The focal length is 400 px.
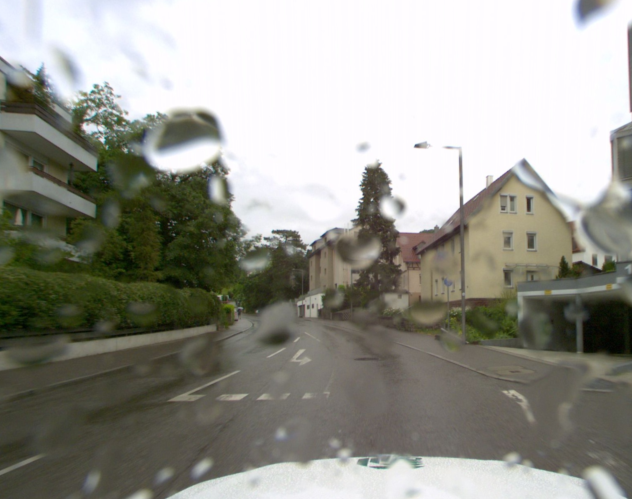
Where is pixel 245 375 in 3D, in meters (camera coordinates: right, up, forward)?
(-1.69, -3.06, 9.94)

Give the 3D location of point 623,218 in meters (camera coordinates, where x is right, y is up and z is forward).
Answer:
(14.79, 1.61, 17.38)

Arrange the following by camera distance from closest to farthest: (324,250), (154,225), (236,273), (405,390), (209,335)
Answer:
(405,390), (154,225), (209,335), (236,273), (324,250)

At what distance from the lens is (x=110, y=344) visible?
1483cm

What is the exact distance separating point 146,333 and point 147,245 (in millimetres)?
5866

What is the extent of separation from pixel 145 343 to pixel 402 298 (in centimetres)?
2679

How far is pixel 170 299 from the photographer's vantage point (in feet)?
62.0

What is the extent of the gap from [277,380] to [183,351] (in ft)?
28.2

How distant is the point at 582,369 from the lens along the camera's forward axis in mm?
7872

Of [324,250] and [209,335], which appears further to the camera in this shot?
[324,250]

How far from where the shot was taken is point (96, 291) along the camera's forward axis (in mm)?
14146

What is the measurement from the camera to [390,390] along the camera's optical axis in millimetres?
7024

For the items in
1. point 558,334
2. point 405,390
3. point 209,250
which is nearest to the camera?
point 405,390

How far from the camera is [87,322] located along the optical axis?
1388cm

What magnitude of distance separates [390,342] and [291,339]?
5921 millimetres

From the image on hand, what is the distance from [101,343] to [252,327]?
23963 millimetres

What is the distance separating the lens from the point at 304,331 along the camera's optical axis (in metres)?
29.1

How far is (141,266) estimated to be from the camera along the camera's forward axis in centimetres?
2661

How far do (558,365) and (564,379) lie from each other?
7.73 ft

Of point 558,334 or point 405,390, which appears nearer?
point 405,390

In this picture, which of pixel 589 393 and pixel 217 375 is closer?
pixel 589 393

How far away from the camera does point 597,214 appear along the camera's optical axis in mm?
56929

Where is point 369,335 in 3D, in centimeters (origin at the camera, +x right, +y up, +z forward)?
(320, -501, 2304)
